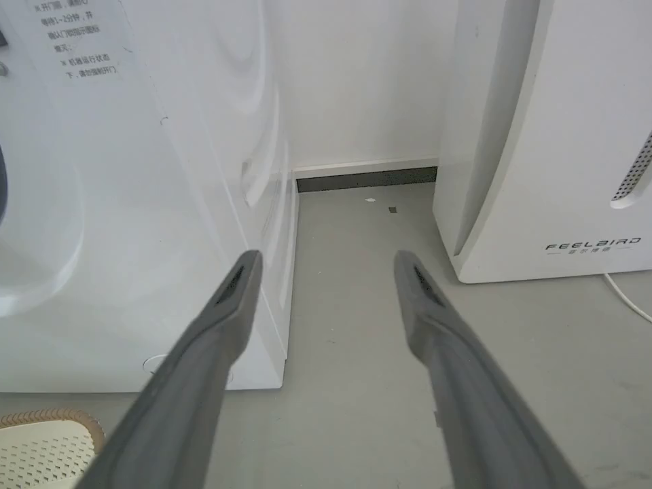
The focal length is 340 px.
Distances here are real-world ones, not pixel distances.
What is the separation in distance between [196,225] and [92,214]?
0.077 metres

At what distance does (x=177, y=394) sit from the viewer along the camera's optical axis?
64mm

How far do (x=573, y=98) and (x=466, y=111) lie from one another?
14.4 cm

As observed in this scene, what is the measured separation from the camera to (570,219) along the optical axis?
0.467 metres

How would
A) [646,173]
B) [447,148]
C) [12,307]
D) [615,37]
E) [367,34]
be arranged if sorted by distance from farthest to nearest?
[367,34] → [447,148] → [646,173] → [12,307] → [615,37]

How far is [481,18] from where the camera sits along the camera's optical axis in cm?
38.5

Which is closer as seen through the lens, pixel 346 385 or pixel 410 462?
pixel 410 462

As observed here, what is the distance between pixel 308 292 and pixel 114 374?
32.5cm

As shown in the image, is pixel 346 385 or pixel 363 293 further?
pixel 363 293

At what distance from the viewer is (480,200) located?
1.631ft

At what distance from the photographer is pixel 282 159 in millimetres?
634

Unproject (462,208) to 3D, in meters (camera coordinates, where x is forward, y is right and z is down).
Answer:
(0.525, 0.213, -0.057)

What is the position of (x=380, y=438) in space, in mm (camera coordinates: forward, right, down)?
(445, 73, 258)

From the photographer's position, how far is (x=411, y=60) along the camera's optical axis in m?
0.642

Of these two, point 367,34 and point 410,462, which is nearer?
point 410,462

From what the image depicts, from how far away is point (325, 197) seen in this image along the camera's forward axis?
33.36 inches

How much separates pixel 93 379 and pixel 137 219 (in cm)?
34.2

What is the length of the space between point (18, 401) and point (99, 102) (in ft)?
1.944

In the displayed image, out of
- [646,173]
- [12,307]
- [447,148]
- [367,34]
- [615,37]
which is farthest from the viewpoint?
[367,34]

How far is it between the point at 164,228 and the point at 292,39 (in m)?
0.526

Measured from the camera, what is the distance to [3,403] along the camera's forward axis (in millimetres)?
515

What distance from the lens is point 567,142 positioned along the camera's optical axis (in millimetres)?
377

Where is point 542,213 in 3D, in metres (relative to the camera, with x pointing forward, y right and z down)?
(0.459, 0.299, -0.043)
